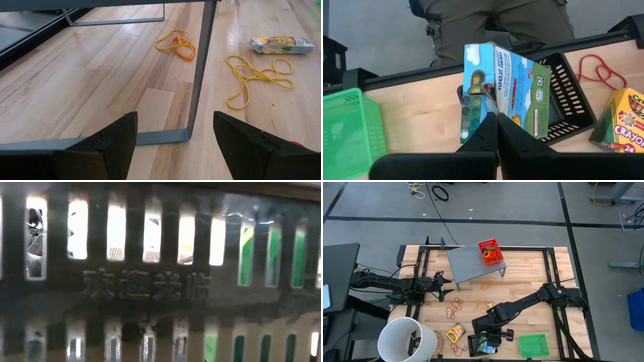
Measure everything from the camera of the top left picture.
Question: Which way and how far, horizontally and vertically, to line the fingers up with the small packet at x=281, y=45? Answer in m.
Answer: right: 0.193 metres; up: 0.035 metres

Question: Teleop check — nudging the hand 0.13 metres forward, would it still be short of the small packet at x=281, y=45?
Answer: yes

